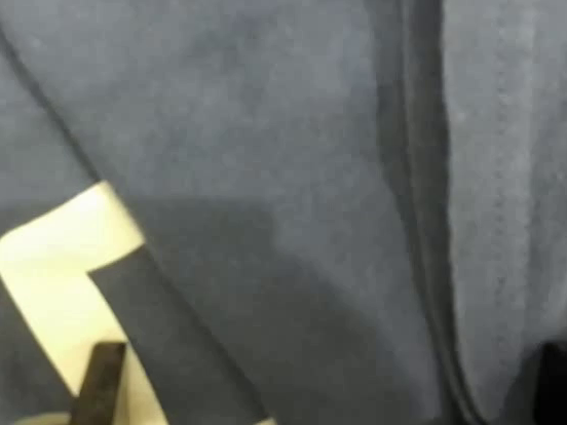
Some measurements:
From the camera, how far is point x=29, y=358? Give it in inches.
5.9 inches
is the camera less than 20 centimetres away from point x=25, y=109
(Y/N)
Y
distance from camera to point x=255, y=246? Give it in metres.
0.146 metres
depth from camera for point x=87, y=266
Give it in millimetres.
149 millimetres
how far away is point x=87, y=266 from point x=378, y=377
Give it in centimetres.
6.2 centimetres
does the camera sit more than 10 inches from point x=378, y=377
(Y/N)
N
